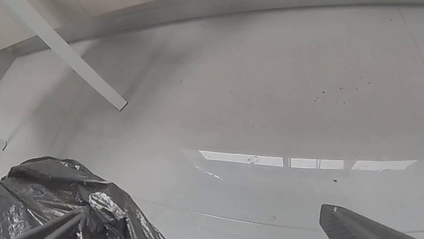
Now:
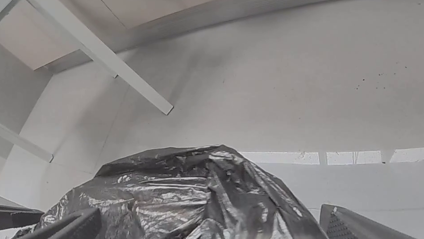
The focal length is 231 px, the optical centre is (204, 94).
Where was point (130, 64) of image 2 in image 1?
[87, 55]
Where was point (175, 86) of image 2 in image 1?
[132, 81]
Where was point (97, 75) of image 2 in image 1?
[58, 62]
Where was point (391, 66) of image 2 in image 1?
[353, 80]
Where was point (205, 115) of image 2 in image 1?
[159, 114]
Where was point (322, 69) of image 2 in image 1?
[282, 77]
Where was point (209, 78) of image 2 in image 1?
[166, 76]
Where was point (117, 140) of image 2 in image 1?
[69, 133]
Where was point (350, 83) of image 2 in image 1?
[308, 94]
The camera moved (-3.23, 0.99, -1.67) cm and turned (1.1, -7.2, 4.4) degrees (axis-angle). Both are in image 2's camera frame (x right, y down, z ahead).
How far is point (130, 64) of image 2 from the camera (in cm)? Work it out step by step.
Match in image 1: (87, 55)
Lens distortion: too large to triangulate
Depth by eye ≈ 76.2 cm
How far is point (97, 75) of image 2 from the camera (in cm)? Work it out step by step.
Match in image 1: (58, 62)
Lens distortion: too large to triangulate
Depth by eye ≈ 85.0 cm
